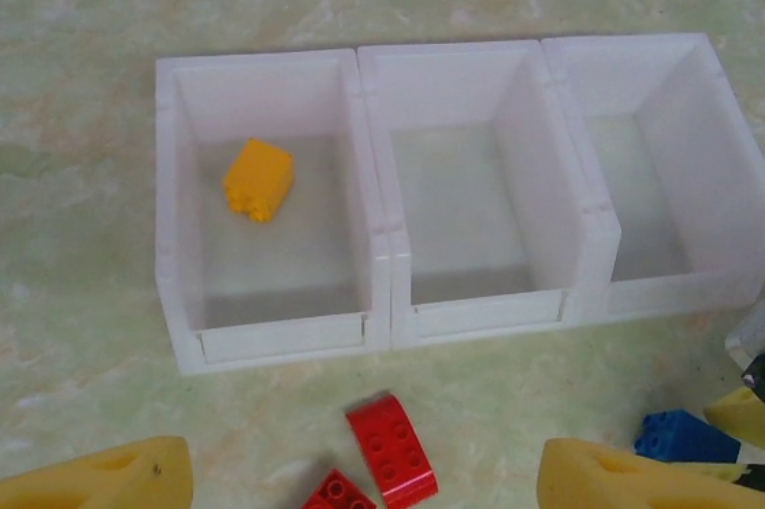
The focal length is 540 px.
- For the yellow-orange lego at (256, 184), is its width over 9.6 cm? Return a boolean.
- false
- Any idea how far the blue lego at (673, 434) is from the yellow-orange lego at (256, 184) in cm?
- around 29.3 cm
